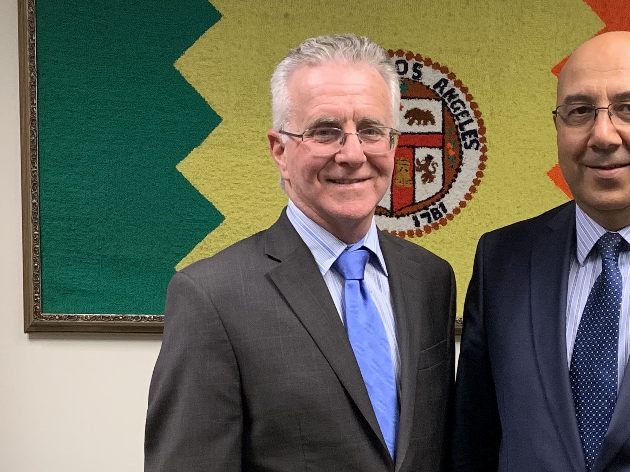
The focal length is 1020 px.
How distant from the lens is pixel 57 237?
257 cm

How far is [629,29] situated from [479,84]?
393 millimetres

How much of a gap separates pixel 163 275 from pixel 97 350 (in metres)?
0.26

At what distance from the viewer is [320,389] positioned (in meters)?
1.48

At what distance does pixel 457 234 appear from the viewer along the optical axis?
8.09ft

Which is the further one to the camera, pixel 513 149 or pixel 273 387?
pixel 513 149

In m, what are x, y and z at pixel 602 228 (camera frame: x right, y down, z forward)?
(0.44, -0.01, 1.54)

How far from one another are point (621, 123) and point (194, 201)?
50.7 inches

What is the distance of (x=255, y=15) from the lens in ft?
8.15

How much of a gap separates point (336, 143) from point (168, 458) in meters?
0.51

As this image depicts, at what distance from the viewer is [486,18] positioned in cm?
243

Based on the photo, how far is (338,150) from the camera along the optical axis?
1.50 meters

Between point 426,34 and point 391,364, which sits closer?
point 391,364

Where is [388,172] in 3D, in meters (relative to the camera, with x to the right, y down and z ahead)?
(0.11, -0.10, 1.55)

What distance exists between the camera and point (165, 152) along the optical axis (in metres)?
2.52

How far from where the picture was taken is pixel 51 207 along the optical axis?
2.56 m

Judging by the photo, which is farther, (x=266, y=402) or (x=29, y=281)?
(x=29, y=281)

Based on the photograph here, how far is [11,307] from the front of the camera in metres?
2.63

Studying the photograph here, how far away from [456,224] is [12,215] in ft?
3.55

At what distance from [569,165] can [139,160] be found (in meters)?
1.28

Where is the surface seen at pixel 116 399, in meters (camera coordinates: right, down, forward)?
(-0.49, 0.41, 2.61)
